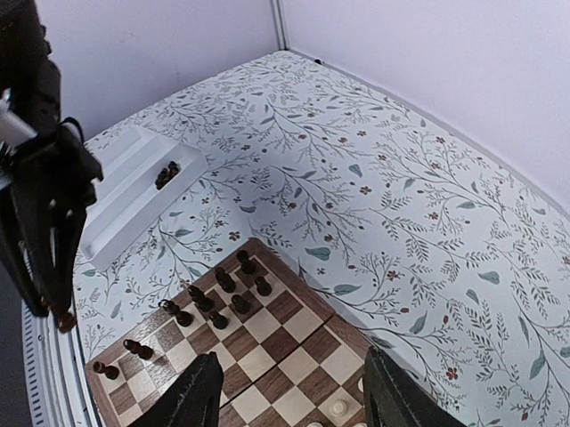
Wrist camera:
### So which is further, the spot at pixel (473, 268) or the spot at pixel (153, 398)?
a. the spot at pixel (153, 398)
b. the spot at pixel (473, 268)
b. the spot at pixel (473, 268)

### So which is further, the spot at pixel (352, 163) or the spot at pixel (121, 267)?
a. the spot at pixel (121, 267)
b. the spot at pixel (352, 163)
b. the spot at pixel (352, 163)

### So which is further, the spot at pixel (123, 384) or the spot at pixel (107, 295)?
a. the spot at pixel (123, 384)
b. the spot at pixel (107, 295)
b. the spot at pixel (107, 295)

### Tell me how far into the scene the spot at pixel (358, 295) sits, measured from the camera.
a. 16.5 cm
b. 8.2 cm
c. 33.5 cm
c. 33.5 cm

